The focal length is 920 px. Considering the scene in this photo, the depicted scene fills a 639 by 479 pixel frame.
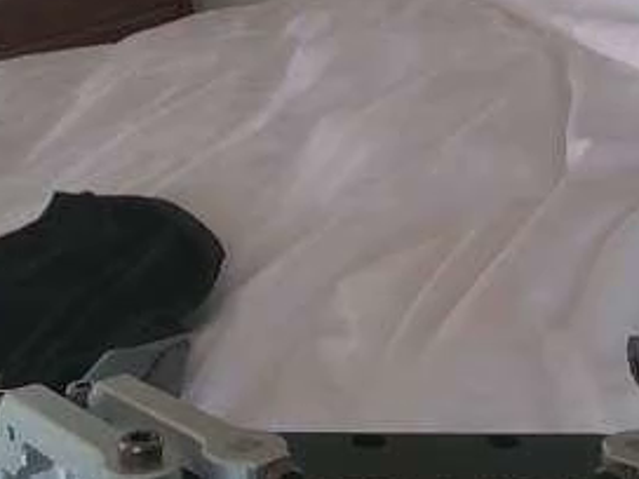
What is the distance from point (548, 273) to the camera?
43.6 centimetres

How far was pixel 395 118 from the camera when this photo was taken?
730 millimetres

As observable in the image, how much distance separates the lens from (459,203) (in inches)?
22.04

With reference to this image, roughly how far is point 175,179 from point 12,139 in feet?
1.182

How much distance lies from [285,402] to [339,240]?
0.161 m

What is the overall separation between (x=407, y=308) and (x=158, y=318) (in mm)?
132

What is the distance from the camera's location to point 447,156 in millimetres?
634

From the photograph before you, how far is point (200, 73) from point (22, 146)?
232 millimetres

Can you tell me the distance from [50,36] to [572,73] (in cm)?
251.4

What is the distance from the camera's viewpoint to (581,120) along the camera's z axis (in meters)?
0.636

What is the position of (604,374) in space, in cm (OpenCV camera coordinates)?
(11.3, 5.3, 36.7)

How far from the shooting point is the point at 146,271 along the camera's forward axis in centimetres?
55.2

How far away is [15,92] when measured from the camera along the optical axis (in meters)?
1.246

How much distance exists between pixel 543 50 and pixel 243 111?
0.958 feet

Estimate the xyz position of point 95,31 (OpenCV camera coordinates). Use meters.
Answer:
(-0.729, -0.680, 2.978)

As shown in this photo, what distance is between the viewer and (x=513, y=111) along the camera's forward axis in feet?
2.247

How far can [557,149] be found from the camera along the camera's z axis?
59.9cm

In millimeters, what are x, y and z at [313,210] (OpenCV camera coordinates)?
(-4, -21, 619)
